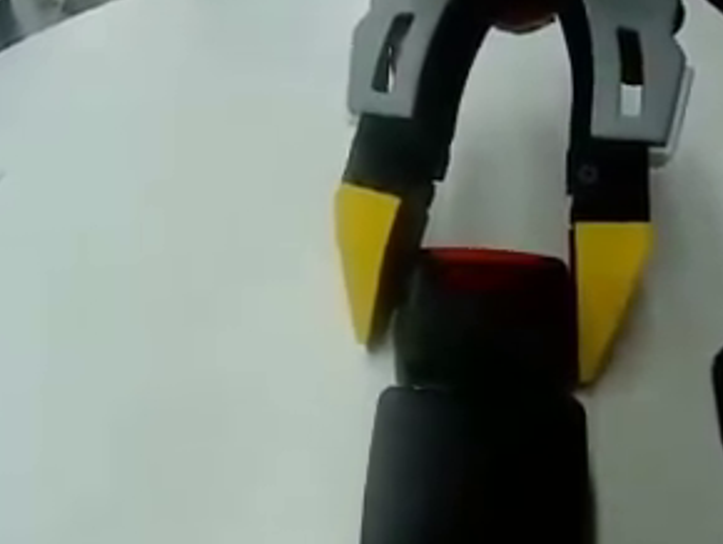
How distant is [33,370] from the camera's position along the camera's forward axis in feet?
0.624

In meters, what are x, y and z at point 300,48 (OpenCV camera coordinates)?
(-0.047, -0.156, 0.345)

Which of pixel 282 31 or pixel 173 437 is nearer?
pixel 173 437

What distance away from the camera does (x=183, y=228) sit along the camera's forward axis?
9.01 inches

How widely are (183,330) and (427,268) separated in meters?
0.096

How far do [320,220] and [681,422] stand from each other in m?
0.154

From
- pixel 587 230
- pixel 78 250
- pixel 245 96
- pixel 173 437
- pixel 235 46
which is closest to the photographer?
pixel 587 230

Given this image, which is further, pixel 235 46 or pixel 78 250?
pixel 235 46

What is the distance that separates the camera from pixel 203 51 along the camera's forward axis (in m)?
0.380

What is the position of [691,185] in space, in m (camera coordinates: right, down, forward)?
(0.147, -0.045, 0.205)

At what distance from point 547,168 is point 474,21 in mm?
83

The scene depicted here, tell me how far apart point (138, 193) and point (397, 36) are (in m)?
0.163

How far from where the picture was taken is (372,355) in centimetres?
16.8

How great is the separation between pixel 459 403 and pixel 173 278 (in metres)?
0.138

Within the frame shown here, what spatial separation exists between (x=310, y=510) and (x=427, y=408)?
50 millimetres

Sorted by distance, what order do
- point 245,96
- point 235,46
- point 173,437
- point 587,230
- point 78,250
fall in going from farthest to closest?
point 235,46 → point 245,96 → point 78,250 → point 173,437 → point 587,230

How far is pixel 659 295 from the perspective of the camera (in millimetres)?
167

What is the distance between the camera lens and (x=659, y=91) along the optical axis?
0.124 meters

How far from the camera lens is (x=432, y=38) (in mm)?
152

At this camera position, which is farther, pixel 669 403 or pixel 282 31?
pixel 282 31

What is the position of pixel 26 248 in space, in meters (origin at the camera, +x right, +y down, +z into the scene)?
(-0.185, -0.021, 0.250)

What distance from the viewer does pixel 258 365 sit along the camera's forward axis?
0.566ft

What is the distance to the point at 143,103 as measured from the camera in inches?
13.13
